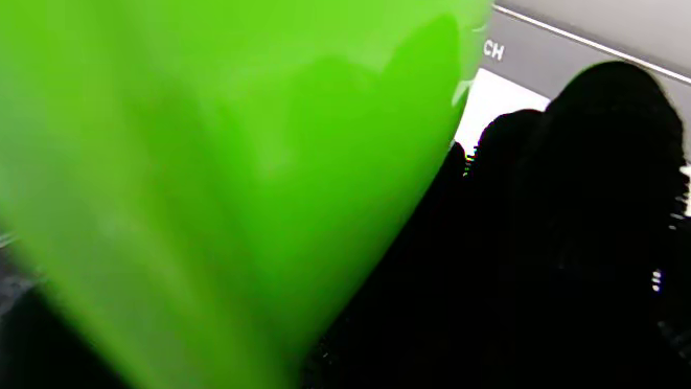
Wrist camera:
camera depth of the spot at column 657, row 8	14.1 in
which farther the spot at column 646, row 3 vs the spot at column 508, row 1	the spot at column 508, row 1
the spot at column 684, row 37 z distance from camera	13.7 in
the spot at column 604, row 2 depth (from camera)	15.2 in
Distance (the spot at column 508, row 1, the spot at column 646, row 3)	4.5 in
